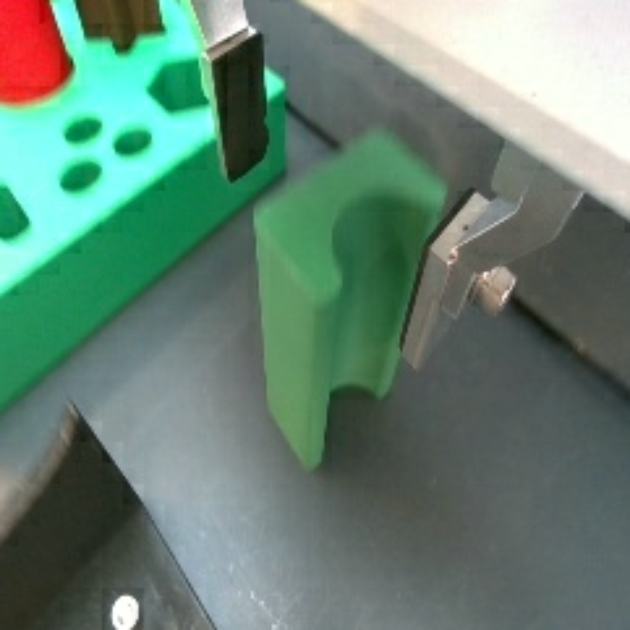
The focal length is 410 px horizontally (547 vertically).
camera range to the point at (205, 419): 0.21m
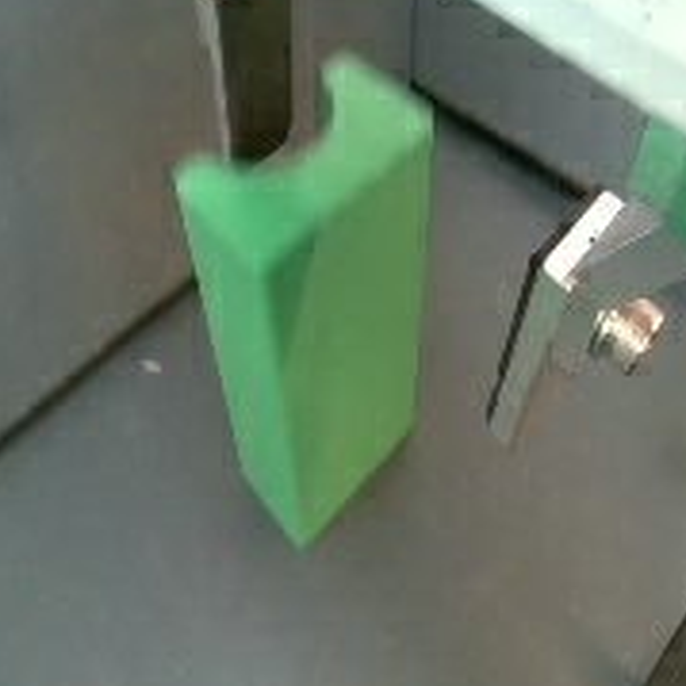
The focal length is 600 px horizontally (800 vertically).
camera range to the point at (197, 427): 0.23m
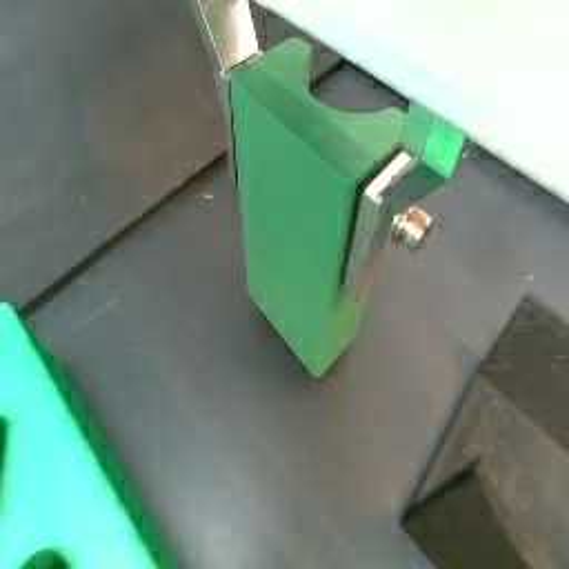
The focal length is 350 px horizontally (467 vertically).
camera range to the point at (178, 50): 0.24m
